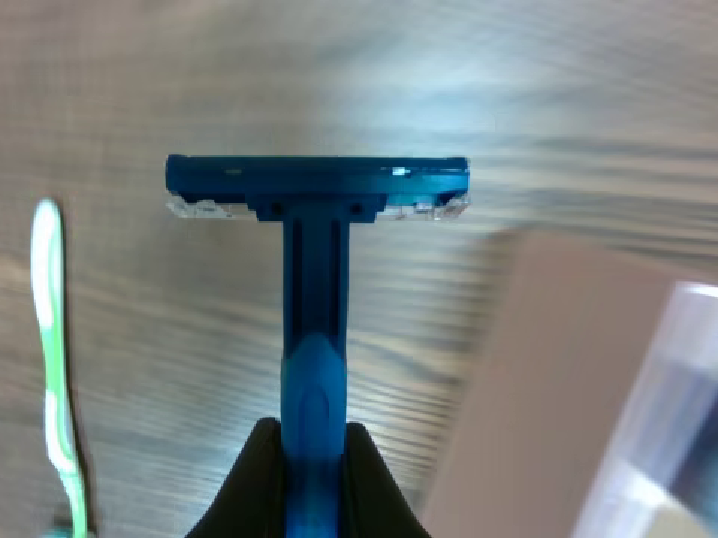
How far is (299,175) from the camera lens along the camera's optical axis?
72 mm

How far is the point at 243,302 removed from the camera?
0.681ft

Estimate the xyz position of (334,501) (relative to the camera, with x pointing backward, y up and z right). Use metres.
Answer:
(-0.075, -0.036, -0.004)

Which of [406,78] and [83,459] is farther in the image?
[83,459]

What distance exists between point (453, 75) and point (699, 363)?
0.566 ft

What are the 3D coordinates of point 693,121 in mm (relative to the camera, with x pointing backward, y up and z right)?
(-210, 61, 137)

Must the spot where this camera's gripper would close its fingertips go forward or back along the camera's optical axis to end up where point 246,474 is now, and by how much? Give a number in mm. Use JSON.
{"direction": "back", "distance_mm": 26}

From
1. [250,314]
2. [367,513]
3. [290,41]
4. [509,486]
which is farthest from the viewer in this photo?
[509,486]

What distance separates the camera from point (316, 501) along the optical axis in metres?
0.074

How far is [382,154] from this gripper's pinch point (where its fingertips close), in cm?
13.4

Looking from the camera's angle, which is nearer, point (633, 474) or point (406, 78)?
point (406, 78)

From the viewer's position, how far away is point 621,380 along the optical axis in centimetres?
23.2

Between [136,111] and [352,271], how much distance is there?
4.29 inches

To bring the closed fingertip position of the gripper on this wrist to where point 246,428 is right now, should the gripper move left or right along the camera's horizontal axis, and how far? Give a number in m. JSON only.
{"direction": "left", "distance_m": 0.044}

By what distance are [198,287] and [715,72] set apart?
9.03 inches

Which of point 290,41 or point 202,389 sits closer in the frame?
point 290,41

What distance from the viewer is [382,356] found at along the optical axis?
0.219m

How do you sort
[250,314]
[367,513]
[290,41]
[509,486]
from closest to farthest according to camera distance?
[367,513] → [290,41] → [250,314] → [509,486]

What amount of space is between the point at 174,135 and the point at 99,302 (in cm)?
7.9

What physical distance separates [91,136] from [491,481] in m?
0.237

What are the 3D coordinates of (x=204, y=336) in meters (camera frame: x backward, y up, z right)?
(-0.209, -0.030, -0.068)

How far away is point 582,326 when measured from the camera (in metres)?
0.225

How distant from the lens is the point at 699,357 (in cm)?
23.3

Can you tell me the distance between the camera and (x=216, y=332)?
20.9 cm

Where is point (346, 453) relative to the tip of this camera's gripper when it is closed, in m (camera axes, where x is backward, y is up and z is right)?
(0.017, 0.004, 0.007)

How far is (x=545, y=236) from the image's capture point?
0.214 m

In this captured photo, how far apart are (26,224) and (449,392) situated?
19.8cm
